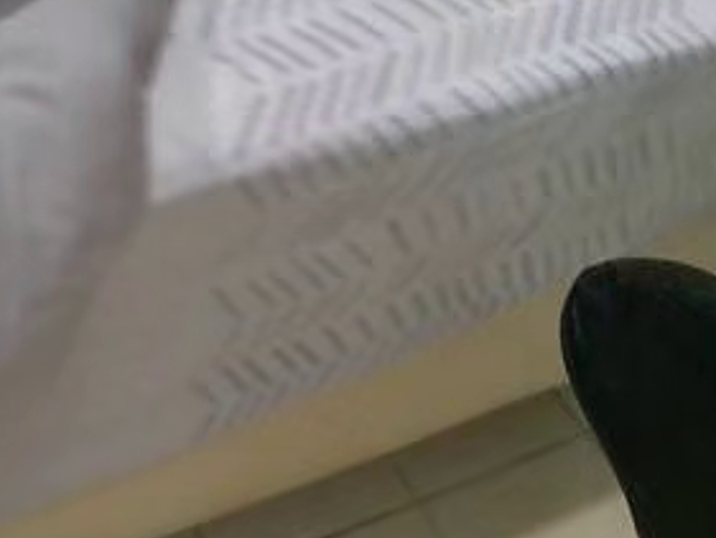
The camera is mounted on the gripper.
**I want to know how far the spot at pixel column 54, row 44 is from the camera. Use cm.**
From where the picture was taken, the spot at pixel column 54, row 44 is about 41.3 centimetres away.

**How far into the scene is the spot at pixel column 327, row 192, counting from the camera? Use cm.**
Looking through the camera, the spot at pixel column 327, row 192 is about 51.1 centimetres away.

**Give me the depth of the spot at pixel column 179, row 105. Use cm.**
The z-distance from the camera to the spot at pixel column 179, row 105 is 47.7 centimetres.

**Of the two, the spot at pixel column 584, row 184 and the white patterned sheet at pixel column 414, row 62, which is closest to the camera?**
Between the spot at pixel column 584, row 184 and the white patterned sheet at pixel column 414, row 62, the one that comes first in depth is the white patterned sheet at pixel column 414, row 62.

